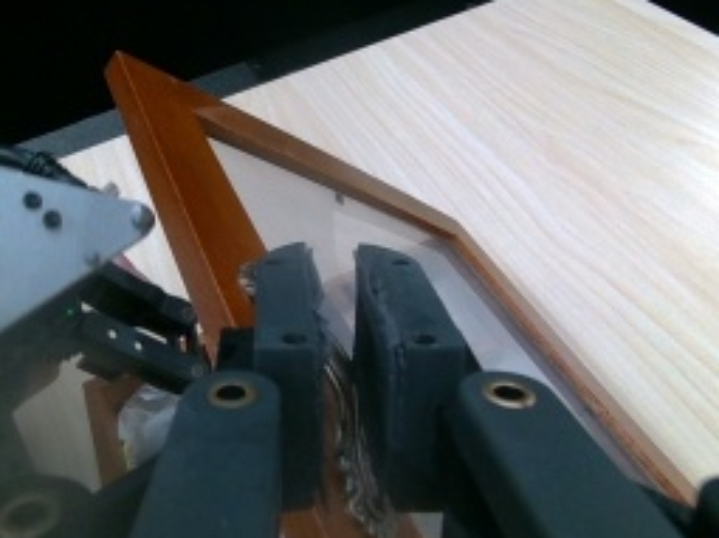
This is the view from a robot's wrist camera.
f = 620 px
**Is the spot at pixel [114, 359] more than 300 mm from where the picture was taken? (yes/no)**
no

**Please estimate how far the spot at pixel [446, 390] lies from the spot at pixel [489, 142].**
Best guess: 395 mm.

**distance camera the spot at pixel [404, 452]**
About 83 mm from the camera.

**What's nearer the camera in this picture, the spot at pixel [446, 390] or the spot at pixel [486, 85]?**
The nearer one is the spot at pixel [446, 390].

